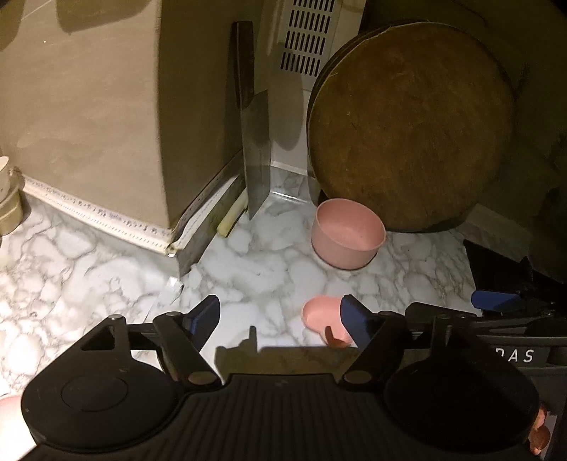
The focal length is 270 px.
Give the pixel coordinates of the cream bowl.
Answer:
[8, 214]

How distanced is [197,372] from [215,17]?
299 mm

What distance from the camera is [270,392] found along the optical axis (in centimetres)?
5.5

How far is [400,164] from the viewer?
374 millimetres

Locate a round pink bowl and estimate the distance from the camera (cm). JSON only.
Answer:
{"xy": [347, 234], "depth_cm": 44.6}

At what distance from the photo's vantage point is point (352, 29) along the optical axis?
28.7 centimetres

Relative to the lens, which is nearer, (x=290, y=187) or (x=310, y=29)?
(x=310, y=29)

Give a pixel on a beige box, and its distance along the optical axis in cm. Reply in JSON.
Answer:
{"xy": [89, 117], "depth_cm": 20.9}

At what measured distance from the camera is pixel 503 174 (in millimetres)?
464

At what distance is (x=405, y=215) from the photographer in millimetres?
451

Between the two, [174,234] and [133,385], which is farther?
[174,234]

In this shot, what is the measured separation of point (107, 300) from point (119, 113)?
23.1 cm

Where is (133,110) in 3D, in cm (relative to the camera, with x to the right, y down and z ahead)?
(-13.4, -11.5, 19.5)

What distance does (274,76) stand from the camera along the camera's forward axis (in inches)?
14.44

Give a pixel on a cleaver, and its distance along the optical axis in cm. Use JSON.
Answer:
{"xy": [255, 149], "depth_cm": 39.1}

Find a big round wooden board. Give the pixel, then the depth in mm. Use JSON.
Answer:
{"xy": [411, 131], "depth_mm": 330}

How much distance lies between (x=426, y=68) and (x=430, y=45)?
3.5 centimetres

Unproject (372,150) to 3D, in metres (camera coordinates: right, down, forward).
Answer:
(0.135, -0.127, 0.360)

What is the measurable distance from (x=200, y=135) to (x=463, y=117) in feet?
1.229

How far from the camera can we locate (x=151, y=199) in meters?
0.266

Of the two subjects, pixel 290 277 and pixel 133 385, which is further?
pixel 290 277

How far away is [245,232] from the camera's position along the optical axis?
1.375ft
